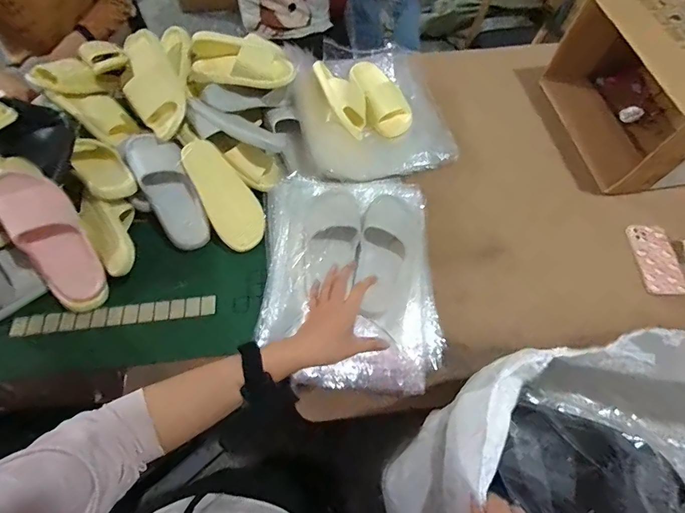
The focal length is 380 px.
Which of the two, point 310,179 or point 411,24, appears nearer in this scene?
point 310,179

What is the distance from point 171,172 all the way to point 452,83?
737mm

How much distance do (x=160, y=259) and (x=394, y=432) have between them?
26.72 inches

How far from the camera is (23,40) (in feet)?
3.23

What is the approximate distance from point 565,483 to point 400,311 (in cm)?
34.7

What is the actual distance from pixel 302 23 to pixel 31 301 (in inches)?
51.49

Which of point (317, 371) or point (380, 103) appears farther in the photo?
point (380, 103)

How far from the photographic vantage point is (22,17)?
3.053 feet

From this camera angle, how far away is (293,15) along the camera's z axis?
1.42m

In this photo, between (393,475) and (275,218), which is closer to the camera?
(393,475)

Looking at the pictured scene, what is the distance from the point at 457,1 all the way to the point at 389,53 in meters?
1.20

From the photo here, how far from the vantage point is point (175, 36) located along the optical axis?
2.872 ft

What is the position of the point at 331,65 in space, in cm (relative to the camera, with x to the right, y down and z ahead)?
(-2.8, -50.2, 99.5)

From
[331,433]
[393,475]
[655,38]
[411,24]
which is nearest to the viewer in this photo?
[393,475]

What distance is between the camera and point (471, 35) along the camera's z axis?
57.77 inches

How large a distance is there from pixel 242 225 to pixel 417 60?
0.63 m

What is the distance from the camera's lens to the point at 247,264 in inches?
30.85

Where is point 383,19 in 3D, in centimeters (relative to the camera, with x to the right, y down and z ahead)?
(18.5, -107.3, 170.8)

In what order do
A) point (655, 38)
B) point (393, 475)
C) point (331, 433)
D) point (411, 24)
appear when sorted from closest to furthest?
point (393, 475)
point (655, 38)
point (331, 433)
point (411, 24)

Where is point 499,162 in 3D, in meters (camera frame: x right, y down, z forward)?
(0.429, -0.258, 1.033)

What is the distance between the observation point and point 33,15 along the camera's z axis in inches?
36.86

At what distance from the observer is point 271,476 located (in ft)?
3.10

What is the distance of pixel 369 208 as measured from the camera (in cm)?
80.6
